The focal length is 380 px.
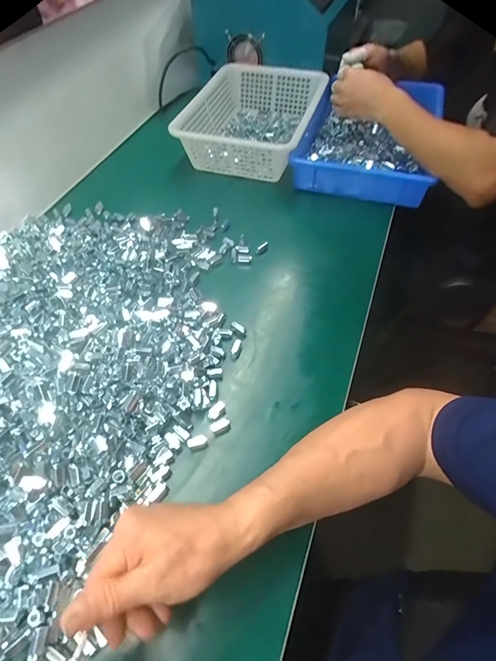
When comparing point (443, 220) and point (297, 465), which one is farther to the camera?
point (443, 220)

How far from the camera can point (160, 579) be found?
0.855 feet

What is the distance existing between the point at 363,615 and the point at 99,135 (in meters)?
0.887

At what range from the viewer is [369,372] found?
1122 mm

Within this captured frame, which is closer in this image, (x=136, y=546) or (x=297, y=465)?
(x=136, y=546)

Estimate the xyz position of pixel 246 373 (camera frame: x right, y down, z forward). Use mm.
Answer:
(-2, 53, 467)

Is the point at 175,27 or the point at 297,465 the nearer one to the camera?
the point at 297,465

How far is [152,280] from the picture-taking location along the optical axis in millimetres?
547

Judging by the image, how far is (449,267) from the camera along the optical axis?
0.712 meters

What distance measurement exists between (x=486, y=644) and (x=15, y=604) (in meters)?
0.370

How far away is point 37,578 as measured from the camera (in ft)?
1.074

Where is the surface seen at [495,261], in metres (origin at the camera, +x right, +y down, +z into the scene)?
(0.470, -0.131, 0.713)

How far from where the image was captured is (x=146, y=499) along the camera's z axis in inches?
14.75

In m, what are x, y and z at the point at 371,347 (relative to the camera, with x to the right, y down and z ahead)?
(0.339, 0.046, 1.031)

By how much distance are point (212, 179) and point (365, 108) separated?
0.297 metres

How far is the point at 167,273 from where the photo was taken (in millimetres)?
548

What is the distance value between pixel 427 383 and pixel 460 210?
60.6 cm

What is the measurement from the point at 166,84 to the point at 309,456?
33.33 inches

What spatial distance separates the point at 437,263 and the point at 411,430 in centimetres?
47.6

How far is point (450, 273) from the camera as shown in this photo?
72.1cm

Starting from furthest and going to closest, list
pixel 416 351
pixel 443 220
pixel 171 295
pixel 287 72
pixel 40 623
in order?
1. pixel 416 351
2. pixel 287 72
3. pixel 443 220
4. pixel 171 295
5. pixel 40 623

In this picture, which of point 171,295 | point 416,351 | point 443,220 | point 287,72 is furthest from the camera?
point 416,351

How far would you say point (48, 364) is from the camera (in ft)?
1.374
